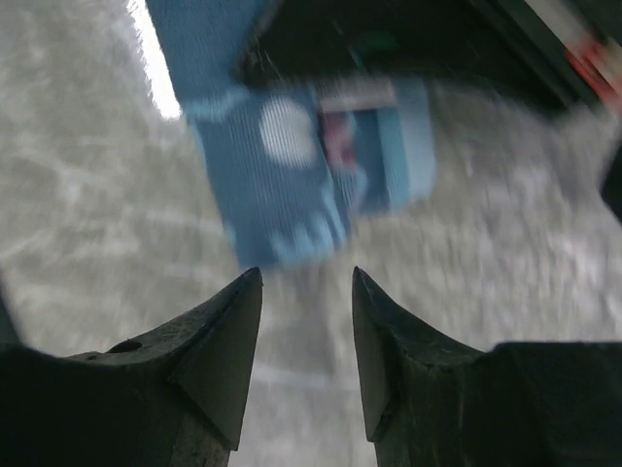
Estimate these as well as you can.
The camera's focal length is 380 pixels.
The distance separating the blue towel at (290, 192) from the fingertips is 4 cm.
